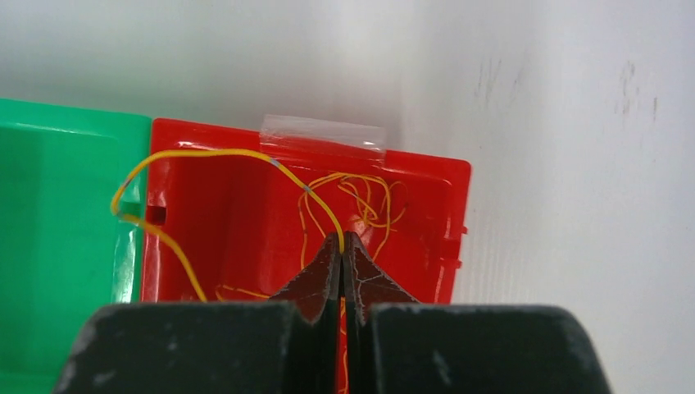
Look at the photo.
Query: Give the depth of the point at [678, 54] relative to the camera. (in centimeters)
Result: 22.0 centimetres
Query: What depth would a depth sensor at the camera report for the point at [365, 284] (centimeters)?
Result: 8.8 centimetres
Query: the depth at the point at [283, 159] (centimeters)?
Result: 13.1 centimetres
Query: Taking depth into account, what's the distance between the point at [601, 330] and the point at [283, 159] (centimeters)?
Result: 24.5 centimetres
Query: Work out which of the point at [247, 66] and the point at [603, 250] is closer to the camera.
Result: the point at [247, 66]
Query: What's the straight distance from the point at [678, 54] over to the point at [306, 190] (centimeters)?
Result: 24.5 centimetres
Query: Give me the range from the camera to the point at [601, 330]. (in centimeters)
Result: 23.6 centimetres
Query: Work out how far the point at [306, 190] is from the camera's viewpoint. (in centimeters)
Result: 20.2 centimetres
